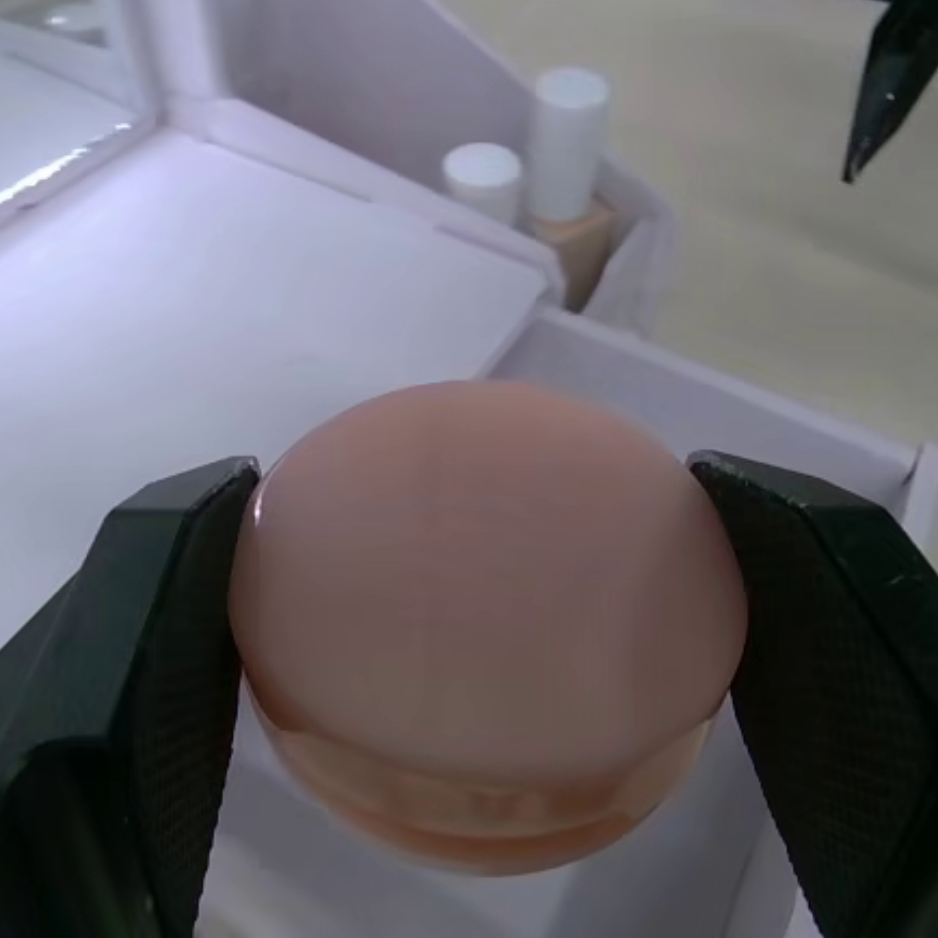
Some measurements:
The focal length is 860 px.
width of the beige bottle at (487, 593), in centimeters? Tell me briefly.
Side to side, the width of the beige bottle at (487, 593) is about 5.0 cm.
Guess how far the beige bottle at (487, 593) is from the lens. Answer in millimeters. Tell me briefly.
The beige bottle at (487, 593) has a depth from the camera of 85 mm.
